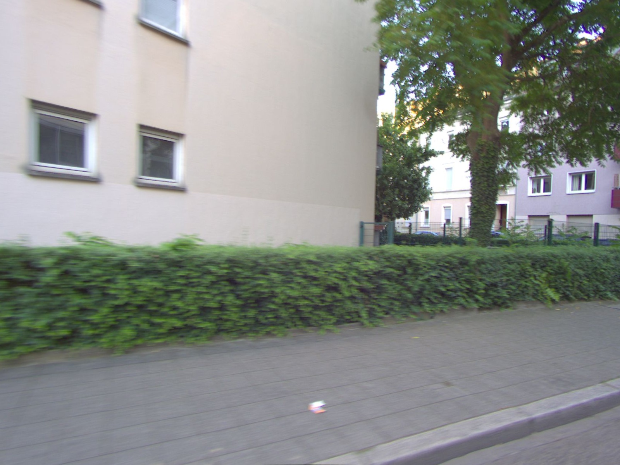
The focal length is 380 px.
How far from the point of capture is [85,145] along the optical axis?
21.1 feet

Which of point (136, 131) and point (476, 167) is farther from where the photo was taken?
point (476, 167)

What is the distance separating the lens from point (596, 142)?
35.2 ft

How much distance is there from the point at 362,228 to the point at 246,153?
5.34m

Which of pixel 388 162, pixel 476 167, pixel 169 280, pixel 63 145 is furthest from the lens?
pixel 388 162

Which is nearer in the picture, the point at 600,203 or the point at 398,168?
the point at 398,168

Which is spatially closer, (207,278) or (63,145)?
(207,278)

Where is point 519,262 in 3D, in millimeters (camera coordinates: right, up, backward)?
(3915, -545, -7092)

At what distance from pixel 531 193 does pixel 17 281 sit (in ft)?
104

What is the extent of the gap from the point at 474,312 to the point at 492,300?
0.43m

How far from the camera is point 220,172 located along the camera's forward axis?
8277 millimetres

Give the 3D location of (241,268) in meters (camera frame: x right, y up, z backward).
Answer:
(-0.82, -0.42, -4.62)

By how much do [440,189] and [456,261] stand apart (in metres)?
31.8

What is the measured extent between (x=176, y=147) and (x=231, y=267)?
403cm

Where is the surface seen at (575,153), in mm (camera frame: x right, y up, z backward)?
(8053, 2312, -11544)

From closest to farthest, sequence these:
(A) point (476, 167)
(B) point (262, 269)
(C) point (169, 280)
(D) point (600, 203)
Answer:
(C) point (169, 280) → (B) point (262, 269) → (A) point (476, 167) → (D) point (600, 203)

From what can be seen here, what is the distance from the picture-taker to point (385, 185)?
2086cm

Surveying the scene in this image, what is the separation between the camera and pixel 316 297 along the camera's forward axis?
17.0 feet

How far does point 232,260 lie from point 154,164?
18.2 feet

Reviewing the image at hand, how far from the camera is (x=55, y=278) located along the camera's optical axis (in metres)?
4.06

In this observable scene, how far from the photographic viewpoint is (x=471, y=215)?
35.7 feet

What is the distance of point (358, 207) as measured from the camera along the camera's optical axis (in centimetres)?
1249

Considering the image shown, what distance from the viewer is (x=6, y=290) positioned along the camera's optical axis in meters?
3.92
